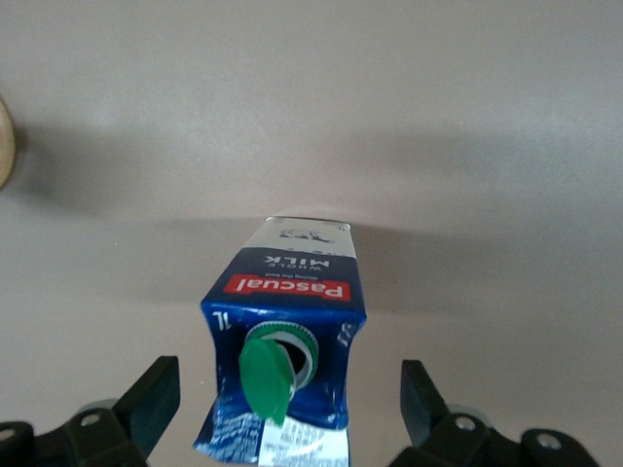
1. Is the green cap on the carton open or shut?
It is flipped open.
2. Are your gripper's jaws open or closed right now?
They are open.
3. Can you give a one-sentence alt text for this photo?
A blue and white Pascual carton with a green cap on a plain pale surface, seen from a robot's gripper.
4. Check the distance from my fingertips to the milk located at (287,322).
Roughly 3.1 cm.
